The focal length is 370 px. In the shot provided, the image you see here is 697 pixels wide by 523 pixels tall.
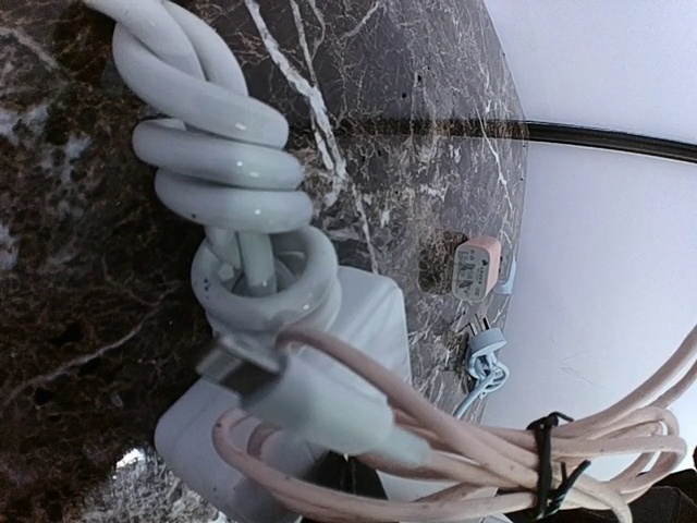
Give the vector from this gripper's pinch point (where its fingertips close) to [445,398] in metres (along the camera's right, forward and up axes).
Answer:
(0.099, 0.236, -0.074)

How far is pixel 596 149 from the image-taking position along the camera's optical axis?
59.6cm

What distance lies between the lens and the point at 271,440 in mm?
70

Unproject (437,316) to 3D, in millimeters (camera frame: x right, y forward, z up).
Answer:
(68, 251, -37)

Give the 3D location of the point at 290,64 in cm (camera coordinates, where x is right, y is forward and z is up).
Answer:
(-1.4, 9.8, 5.7)

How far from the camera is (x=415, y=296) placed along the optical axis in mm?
207

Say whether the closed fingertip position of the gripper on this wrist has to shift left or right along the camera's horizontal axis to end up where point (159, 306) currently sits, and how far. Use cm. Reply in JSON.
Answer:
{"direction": "left", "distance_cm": 4.3}

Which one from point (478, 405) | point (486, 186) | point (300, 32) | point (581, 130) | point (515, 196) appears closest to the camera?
point (300, 32)

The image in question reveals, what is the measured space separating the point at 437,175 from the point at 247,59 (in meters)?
0.148

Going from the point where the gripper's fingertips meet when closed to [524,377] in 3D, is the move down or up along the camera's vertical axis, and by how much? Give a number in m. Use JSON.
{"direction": "down", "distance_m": 0.178}

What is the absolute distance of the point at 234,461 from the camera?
0.065 metres

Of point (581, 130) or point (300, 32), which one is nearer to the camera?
point (300, 32)

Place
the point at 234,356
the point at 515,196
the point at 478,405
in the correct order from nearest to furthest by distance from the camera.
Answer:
1. the point at 234,356
2. the point at 515,196
3. the point at 478,405

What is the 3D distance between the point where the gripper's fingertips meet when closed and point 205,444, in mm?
40

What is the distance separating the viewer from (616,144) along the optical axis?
1.818ft

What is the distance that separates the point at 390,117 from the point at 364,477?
0.448 ft

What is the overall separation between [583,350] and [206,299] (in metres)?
0.749

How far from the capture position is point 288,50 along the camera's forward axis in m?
0.096

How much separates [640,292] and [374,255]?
68.3cm

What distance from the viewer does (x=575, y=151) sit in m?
0.619

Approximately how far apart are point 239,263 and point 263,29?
0.210ft

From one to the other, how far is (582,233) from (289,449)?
731 millimetres

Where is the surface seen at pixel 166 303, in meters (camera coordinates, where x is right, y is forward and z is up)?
(-0.040, 0.079, -0.009)

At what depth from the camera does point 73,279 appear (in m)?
0.059

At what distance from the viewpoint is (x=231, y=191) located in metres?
0.060

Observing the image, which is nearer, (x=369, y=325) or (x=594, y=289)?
(x=369, y=325)
